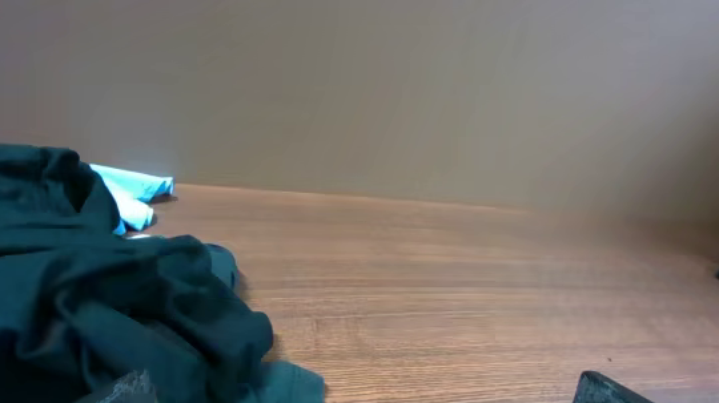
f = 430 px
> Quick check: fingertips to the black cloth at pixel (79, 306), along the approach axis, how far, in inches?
~3.9 inches
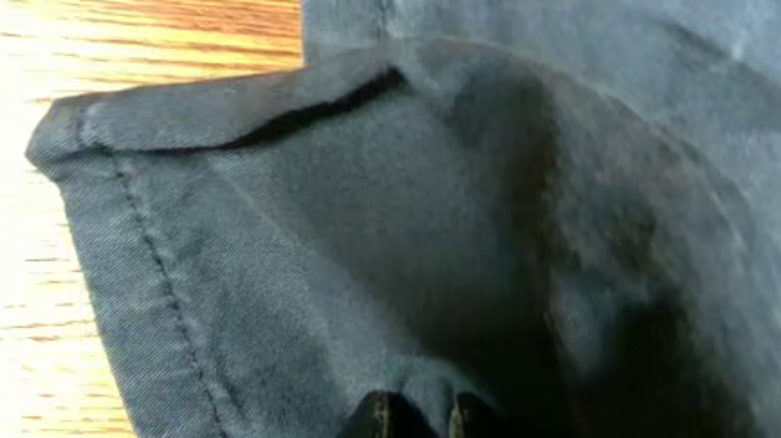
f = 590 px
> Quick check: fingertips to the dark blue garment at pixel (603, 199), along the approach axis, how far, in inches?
~1.0 inches
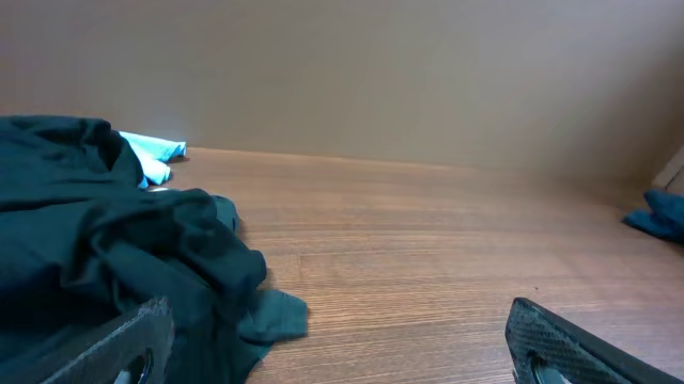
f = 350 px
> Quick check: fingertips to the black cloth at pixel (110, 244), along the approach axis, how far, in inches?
~3.9 inches
